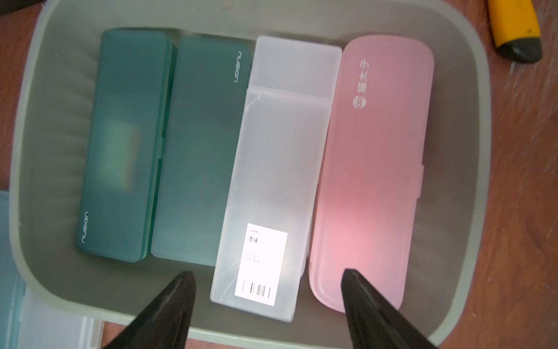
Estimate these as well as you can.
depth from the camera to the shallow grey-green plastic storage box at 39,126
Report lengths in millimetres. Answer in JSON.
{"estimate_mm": 167}
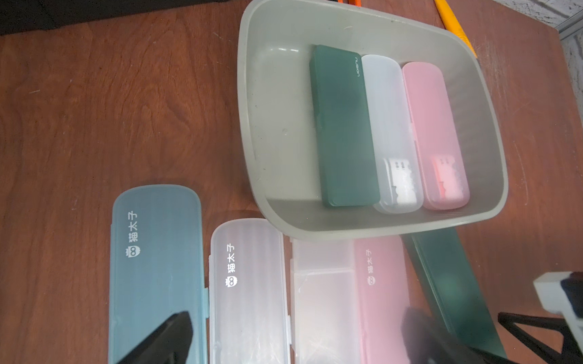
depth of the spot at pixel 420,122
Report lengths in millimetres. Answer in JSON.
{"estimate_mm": 330}
